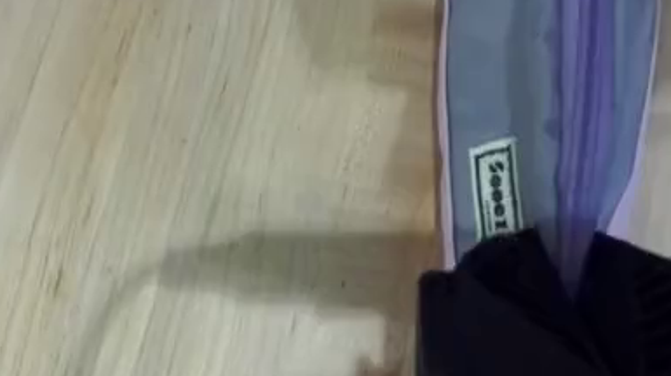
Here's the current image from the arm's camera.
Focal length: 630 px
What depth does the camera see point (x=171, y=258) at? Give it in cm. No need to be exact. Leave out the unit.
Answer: 27
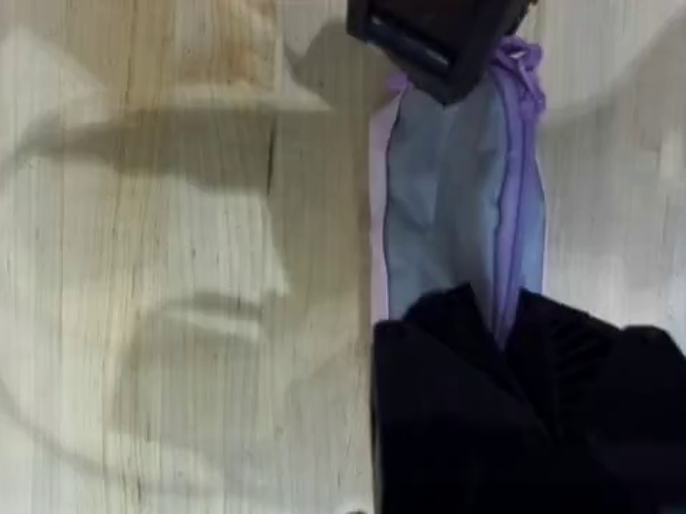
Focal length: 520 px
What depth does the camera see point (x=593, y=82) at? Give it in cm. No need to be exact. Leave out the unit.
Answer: 27
